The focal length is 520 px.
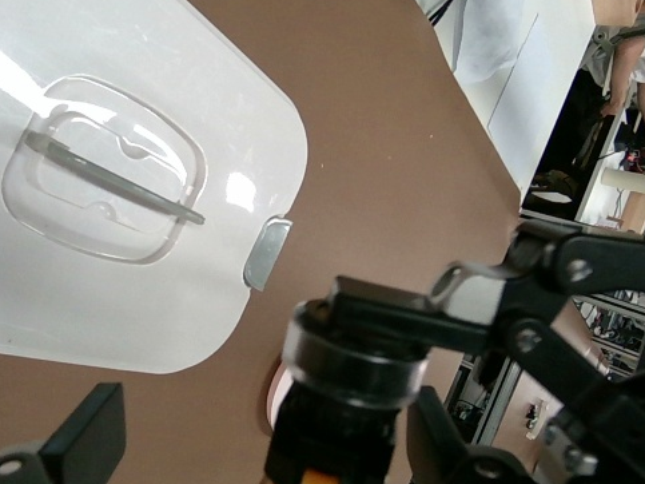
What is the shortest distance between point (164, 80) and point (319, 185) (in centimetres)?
39.5

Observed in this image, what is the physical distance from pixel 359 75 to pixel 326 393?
0.597 meters

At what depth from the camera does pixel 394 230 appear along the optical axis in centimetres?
88.6

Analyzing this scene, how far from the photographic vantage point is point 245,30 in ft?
1.731

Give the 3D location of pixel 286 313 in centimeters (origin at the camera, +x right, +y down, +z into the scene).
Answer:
(-5.1, 9.9, 72.4)

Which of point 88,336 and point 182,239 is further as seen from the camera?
point 182,239

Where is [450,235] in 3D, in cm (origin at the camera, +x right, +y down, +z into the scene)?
(25.9, -1.3, 106.4)

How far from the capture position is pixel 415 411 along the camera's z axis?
143mm

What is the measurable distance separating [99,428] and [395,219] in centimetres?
76.9

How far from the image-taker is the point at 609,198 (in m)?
2.113

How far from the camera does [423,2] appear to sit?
0.760m

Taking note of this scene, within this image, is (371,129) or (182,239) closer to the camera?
(182,239)

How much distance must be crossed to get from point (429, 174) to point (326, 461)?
805mm

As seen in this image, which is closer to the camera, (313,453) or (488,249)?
(313,453)

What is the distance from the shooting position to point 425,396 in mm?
145

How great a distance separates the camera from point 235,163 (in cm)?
37.3

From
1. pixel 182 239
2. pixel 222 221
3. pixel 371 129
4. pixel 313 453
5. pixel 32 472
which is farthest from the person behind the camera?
pixel 371 129

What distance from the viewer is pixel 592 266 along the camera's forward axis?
17.7cm

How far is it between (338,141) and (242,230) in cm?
34.0

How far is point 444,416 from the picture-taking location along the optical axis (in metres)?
0.134

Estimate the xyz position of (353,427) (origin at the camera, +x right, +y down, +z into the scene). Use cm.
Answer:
(0.9, 5.7, 16.4)

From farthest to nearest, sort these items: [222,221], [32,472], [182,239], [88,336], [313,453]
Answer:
[222,221] > [182,239] > [88,336] > [313,453] > [32,472]

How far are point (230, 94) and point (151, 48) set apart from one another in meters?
0.068
